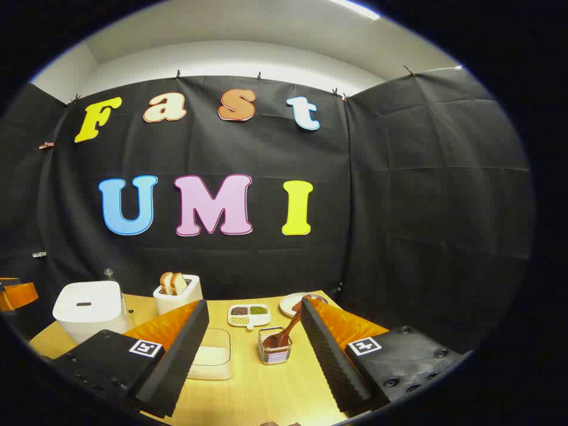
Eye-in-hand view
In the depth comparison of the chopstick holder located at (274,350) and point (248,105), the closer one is the chopstick holder located at (274,350).
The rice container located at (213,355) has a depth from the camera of 34.7 cm.
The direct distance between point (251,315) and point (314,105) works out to 133.5 cm.
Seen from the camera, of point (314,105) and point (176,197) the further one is point (314,105).
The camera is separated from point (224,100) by 82.4 cm.
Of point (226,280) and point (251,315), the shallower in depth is point (251,315).
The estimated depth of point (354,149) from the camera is 110.7 cm.
